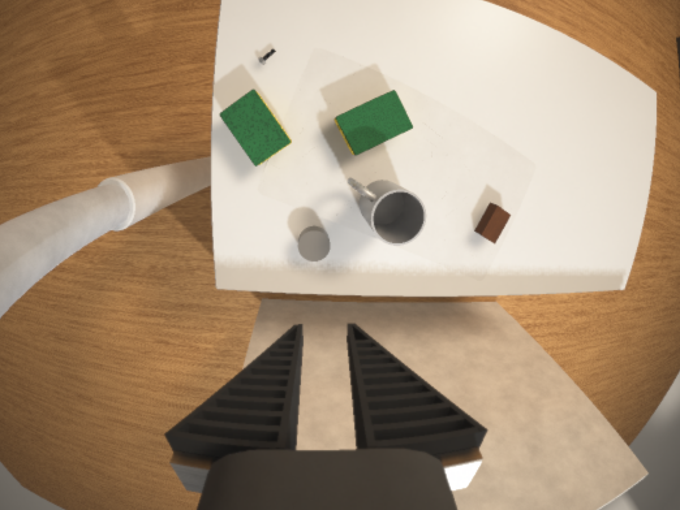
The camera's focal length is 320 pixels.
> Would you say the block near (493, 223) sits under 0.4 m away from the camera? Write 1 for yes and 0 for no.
0
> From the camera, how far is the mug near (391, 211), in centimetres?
About 47.6 cm.
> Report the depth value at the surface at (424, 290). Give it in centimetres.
About 53.5 cm.
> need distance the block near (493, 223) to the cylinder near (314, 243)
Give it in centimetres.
About 29.1 cm.
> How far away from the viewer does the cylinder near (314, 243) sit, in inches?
About 18.1 in.
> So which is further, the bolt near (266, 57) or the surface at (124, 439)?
The surface at (124, 439).
